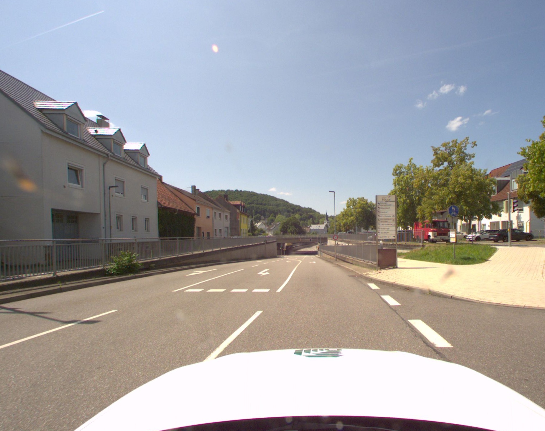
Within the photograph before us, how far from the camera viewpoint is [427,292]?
26.0ft

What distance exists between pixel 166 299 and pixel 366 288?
6.30m

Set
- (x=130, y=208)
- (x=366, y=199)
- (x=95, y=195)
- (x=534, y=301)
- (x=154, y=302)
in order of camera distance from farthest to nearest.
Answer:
(x=366, y=199)
(x=130, y=208)
(x=95, y=195)
(x=154, y=302)
(x=534, y=301)

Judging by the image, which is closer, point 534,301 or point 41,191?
point 534,301

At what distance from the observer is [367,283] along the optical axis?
10932mm

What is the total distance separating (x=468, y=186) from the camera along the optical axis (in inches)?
822

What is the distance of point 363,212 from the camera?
46026mm

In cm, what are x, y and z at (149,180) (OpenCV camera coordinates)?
(-1165, -325, 3101)

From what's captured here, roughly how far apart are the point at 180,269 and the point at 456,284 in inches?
616

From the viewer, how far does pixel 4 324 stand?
6.28m

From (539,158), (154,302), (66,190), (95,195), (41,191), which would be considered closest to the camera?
(154,302)

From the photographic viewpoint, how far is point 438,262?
49.2 feet

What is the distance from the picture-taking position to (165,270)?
17.6 meters

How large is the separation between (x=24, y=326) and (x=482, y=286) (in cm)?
1087

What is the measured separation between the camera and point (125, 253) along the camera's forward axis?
50.9 ft

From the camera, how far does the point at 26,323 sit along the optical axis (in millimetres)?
6324

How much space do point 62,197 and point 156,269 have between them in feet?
24.8

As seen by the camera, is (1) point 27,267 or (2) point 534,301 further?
(1) point 27,267

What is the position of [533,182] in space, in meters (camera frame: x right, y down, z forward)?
(10.20, -1.32, 10.22)

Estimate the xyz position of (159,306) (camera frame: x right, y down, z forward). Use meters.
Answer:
(-2.69, 2.23, 7.51)

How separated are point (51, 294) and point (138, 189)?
65.7ft

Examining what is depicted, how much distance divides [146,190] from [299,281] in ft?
75.7

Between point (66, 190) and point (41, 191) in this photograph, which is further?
point (66, 190)
